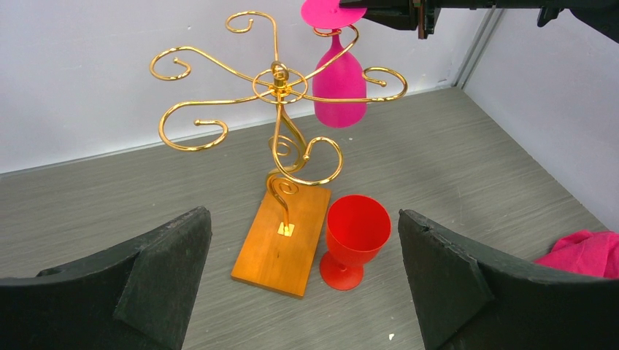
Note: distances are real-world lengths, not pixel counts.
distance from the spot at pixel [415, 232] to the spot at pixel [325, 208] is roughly 47 centimeters
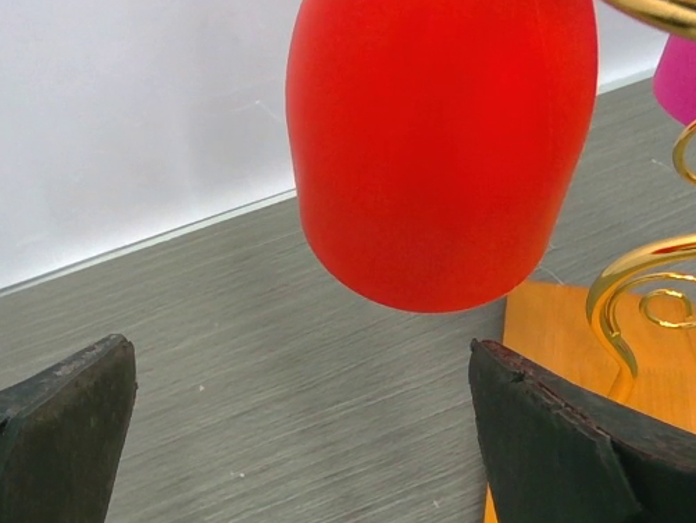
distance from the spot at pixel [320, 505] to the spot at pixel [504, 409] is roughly 27 centimeters
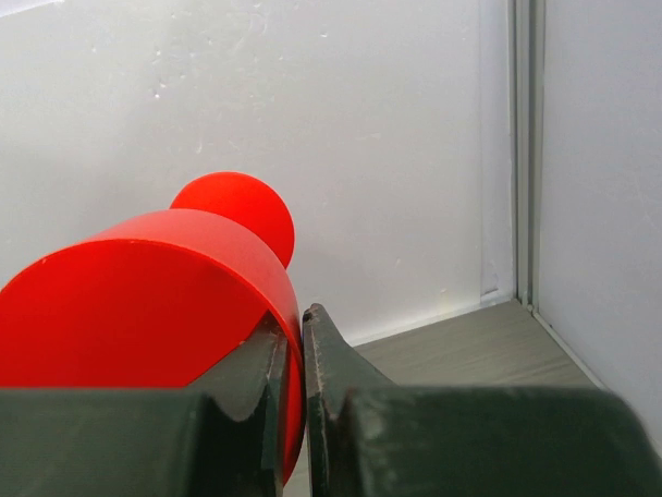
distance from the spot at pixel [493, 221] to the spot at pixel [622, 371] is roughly 26 centimeters
